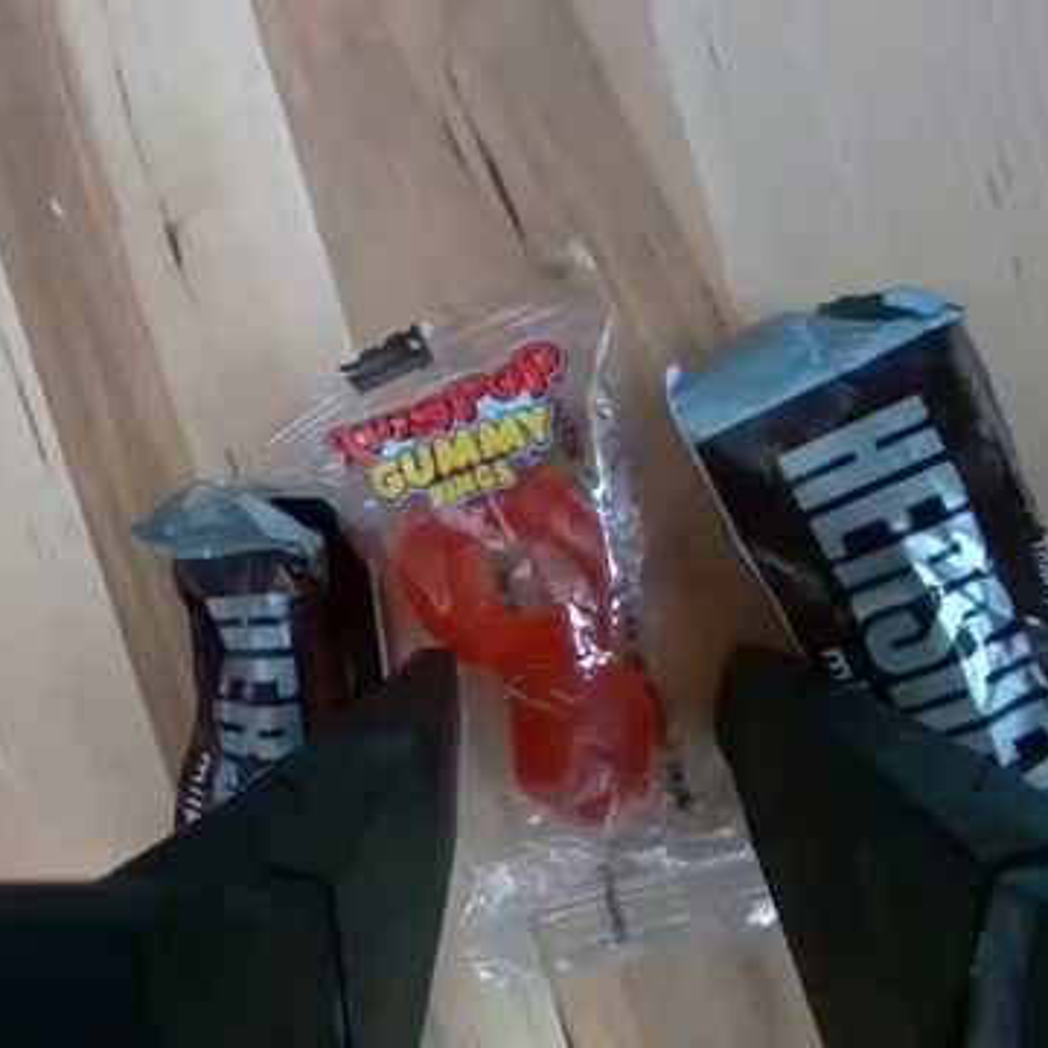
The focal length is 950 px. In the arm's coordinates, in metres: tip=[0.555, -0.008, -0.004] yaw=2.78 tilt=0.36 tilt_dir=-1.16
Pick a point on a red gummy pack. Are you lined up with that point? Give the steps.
Red gummy pack: pixel (519, 630)
Spot straight below the gripper: (610, 687)
Offset right in the image ≈ -0.007 m
Offset up in the image ≈ 0.008 m
Image right, in the arm's axes = (cos(yaw), sin(yaw)) = (cos(2.78), sin(2.78)) = (-0.935, 0.354)
Image up, in the arm's axes = (-sin(yaw), cos(yaw)) = (-0.354, -0.935)
Move = offset right · image right + offset up · image up = -0.007 · (-0.935, 0.354) + 0.008 · (-0.354, -0.935) = (0.004, -0.010) m
New position = tip + move = (0.555, -0.008) + (0.004, -0.010) = (0.559, -0.018) m
Distance to move = √(0.004² + (-0.010)²) = 0.011 m
Lined up (within 0.02 m)? 0.011 < 0.02, so yes
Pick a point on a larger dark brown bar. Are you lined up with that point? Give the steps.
Larger dark brown bar: pixel (941, 554)
Spot straight below the gripper: (610, 687)
Offset right in the image ≈ 0.032 m
Offset up in the image ≈ 0.018 m
Image right, in the arm's axes = (cos(yaw), sin(yaw)) = (cos(2.78), sin(2.78)) = (-0.935, 0.354)
Image up, in the arm's axes = (-sin(yaw), cos(yaw)) = (-0.354, -0.935)
Move = offset right · image right + offset up · image up = 0.032 · (-0.935, 0.354) + 0.018 · (-0.354, -0.935) = (-0.036, -0.006) m
New position = tip + move = (0.555, -0.008) + (-0.036, -0.006) = (0.519, -0.014) m
Distance to move = √((-0.036)² + (-0.006)²) = 0.036 m
Lined up (within 0.02 m)? 0.036 ≥ 0.02, so no
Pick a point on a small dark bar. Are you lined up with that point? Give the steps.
Small dark bar: pixel (266, 656)
Spot straight below the gripper: (610, 687)
Offset right in the image ≈ -0.033 m
Offset up in the image ≈ 0.006 m
Image right, in the arm's axes = (cos(yaw), sin(yaw)) = (cos(2.78), sin(2.78)) = (-0.935, 0.354)
Image up, in the arm's axes = (-sin(yaw), cos(yaw)) = (-0.354, -0.935)
Move = offset right · image right + offset up · image up = -0.033 · (-0.935, 0.354) + 0.006 · (-0.354, -0.935) = (0.029, -0.017) m
New position = tip + move = (0.555, -0.008) + (0.029, -0.017) = (0.584, -0.025) m
Distance to move = √(0.029² + (-0.017)²) = 0.034 m
Lined up (within 0.02 m)? 0.034 ≥ 0.02, so no
